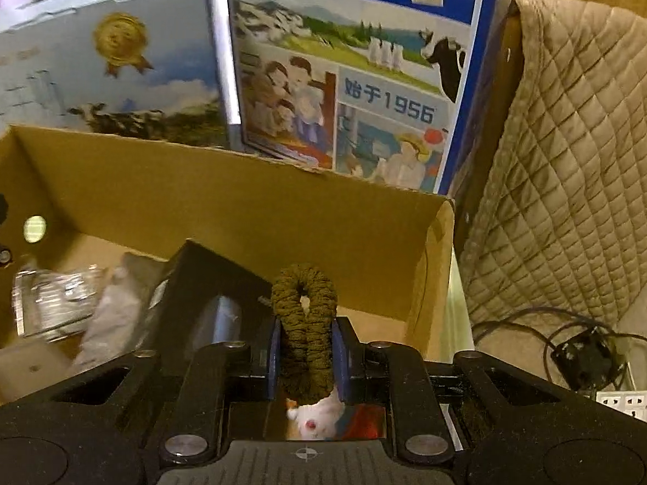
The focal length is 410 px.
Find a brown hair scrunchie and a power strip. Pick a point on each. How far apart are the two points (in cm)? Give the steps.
Brown hair scrunchie: at (305, 367), depth ≈ 13.1 cm
Power strip: at (637, 405), depth ≈ 42.6 cm
Offset across the image ≈ 54.6 cm
Depth offset = 42.6 − 13.1 = 29.5 cm
Total distance = √(offset across the image² + depth offset²) = √(54.6² + 29.5²) = 62.1 cm
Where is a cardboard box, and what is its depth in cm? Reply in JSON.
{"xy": [107, 197], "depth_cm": 29.1}
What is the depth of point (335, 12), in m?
0.272
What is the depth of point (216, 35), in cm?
29.2
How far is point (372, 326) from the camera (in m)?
0.294
